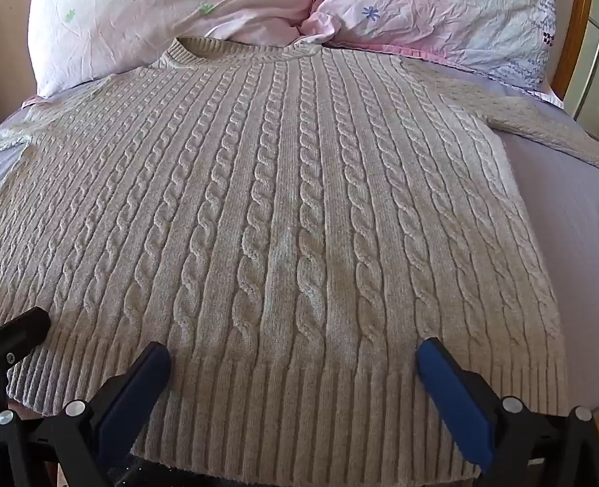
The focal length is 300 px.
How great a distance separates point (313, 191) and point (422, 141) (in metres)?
0.105

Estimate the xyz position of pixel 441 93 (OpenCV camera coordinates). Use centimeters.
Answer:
(15.5, -16.5, 27.0)

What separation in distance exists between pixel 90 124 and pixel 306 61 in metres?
0.264

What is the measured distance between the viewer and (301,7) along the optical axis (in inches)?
14.10

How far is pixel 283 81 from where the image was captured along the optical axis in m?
0.272

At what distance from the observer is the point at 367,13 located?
335 mm

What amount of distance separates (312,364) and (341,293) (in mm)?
34

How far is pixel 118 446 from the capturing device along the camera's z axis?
57mm

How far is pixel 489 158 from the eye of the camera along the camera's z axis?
184 mm

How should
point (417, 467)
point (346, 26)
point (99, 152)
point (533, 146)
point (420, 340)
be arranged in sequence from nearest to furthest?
point (417, 467) < point (420, 340) < point (99, 152) < point (533, 146) < point (346, 26)

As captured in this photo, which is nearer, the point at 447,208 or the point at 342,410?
the point at 342,410

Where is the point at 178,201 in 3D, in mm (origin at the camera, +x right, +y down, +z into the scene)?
(-70, -25, 162)

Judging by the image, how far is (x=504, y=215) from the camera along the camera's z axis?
6.09 inches

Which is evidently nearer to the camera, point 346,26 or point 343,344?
point 343,344

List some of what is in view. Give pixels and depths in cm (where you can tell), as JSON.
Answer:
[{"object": "wooden headboard", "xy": [580, 18]}, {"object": "sweater", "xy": [276, 215], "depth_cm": 15.4}]

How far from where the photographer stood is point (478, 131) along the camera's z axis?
0.204 m

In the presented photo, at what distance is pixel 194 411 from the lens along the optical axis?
93mm

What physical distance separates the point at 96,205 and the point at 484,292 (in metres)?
0.235
